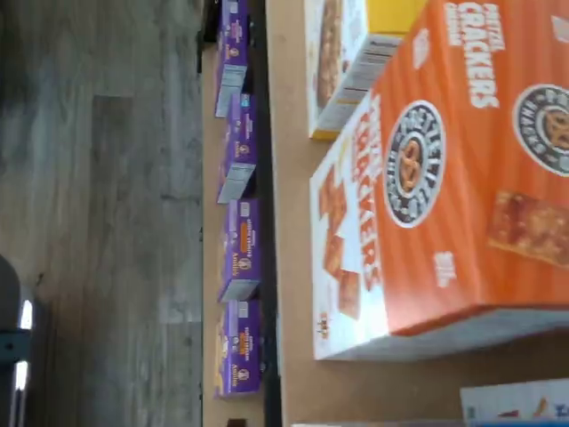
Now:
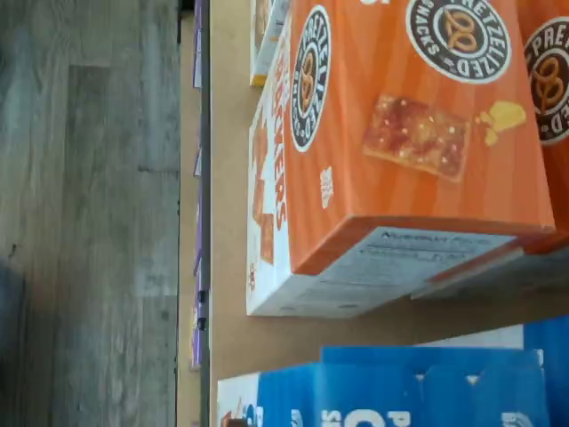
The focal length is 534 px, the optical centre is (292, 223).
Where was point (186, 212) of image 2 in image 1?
[209, 239]
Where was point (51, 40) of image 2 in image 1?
[75, 71]
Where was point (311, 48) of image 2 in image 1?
[415, 137]
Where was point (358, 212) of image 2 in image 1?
[488, 299]
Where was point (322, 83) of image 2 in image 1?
[433, 173]
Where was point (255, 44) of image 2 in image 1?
[317, 102]
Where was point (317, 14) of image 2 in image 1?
[423, 109]
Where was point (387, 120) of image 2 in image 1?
[506, 214]
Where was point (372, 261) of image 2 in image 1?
[474, 329]
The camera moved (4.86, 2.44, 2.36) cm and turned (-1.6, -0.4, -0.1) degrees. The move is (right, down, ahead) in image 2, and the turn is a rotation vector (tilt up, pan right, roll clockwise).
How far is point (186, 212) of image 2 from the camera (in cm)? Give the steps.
Match in image 1: (209, 239)
Lens distortion: small
Without the rotation = (209, 239) rotated by (1.6, 0.4, 0.1) degrees = (213, 224)
Disparity in x = 213 - 186 = 27 px
Pixels from centre = 213 - 292 = -79 px
Depth = (focal length * move right - pixels from centre * move ahead) / disparity = (534 * 4.86 - (-79) * 2.36) / 27 = (2595.24 - (-186.44)) / 27 = 2781.68 / 27 = 103.0 cm
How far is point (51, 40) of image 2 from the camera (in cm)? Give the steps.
Match in image 1: (75, 71)
Lens distortion: small
Without the rotation = (75, 71) rotated by (1.6, 0.4, 0.1) degrees = (78, 55)
Disparity in x = 78 - 51 = 27 px
Pixels from centre = 78 - 292 = -214 px
Depth = (focal length * move right - pixels from centre * move ahead) / disparity = (534 * 4.86 - (-214) * 2.36) / 27 = (2595.24 - (-505.04)) / 27 = 3100.28 / 27 = 114.8 cm
